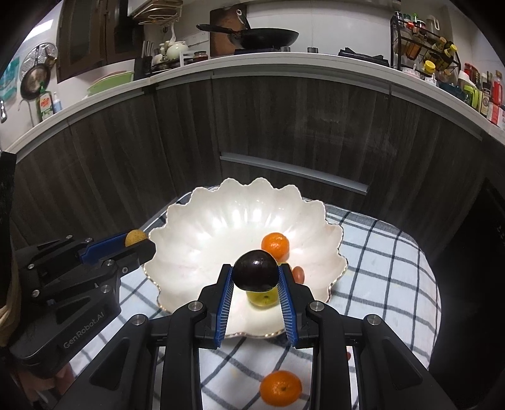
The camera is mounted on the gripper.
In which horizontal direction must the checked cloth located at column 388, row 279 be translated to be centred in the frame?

left

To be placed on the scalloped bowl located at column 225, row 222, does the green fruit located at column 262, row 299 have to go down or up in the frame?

up

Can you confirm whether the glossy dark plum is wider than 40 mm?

no

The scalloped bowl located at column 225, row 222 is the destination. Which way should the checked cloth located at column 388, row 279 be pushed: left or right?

left

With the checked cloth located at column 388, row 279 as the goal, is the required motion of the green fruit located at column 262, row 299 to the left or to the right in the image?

right

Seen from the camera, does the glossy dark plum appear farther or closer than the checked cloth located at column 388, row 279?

closer

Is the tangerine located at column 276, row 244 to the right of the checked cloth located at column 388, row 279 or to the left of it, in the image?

left

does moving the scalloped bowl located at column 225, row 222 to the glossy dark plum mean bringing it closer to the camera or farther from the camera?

closer

